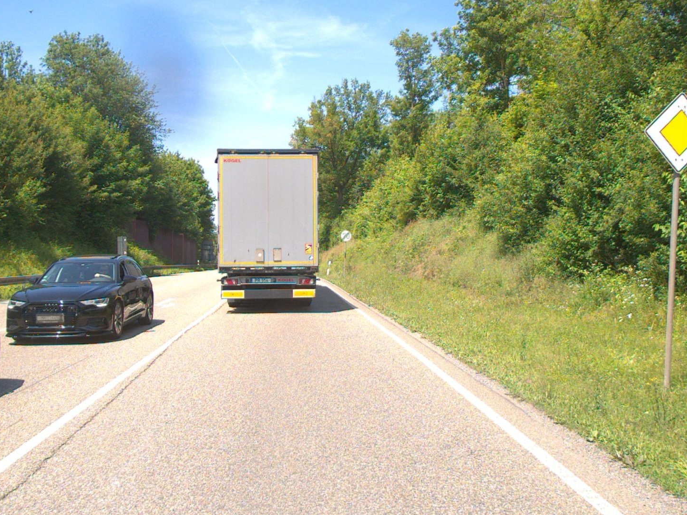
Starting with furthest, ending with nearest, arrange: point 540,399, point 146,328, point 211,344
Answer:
point 146,328
point 211,344
point 540,399

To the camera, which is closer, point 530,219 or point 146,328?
point 146,328

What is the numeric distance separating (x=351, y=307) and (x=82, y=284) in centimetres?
895

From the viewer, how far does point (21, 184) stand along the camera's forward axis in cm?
3835

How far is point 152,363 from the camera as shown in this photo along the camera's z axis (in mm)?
10368

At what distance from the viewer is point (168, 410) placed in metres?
7.21

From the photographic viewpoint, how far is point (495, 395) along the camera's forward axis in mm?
7893

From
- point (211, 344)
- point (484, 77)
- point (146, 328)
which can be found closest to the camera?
point (211, 344)

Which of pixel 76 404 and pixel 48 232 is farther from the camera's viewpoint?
pixel 48 232

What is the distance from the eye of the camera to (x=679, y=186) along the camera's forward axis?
13.6 meters

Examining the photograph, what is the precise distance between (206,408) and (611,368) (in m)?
4.68

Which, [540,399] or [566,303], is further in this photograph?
[566,303]

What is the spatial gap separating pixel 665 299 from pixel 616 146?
5196 mm

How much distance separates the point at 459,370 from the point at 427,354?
1.38m

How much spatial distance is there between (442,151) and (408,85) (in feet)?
88.3

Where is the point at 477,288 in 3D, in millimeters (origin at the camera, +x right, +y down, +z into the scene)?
(3758, 826, 21787)

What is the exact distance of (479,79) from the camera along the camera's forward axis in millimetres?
38504

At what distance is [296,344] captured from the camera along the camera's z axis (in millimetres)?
12432

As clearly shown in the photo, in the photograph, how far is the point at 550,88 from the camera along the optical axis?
85.3 ft

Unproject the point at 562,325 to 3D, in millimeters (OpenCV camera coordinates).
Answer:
(3845, 1141, 13729)

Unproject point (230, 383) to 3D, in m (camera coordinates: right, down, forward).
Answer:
(-1.28, 1.36, 8.72)

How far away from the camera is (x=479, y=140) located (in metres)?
30.9

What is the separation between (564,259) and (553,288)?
2.40 ft
